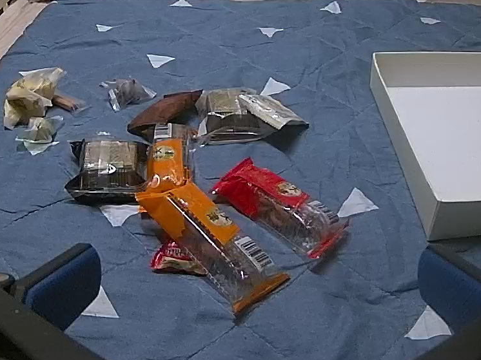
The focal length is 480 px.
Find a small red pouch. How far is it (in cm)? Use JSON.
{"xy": [173, 258], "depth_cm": 38.8}
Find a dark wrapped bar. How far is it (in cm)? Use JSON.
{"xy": [106, 172], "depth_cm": 43.5}
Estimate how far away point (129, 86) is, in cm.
58.6
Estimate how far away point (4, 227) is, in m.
0.396
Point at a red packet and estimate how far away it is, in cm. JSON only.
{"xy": [279, 201], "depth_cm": 43.2}
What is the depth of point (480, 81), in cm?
63.4
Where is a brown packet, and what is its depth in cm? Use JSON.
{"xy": [164, 110], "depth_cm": 53.9}
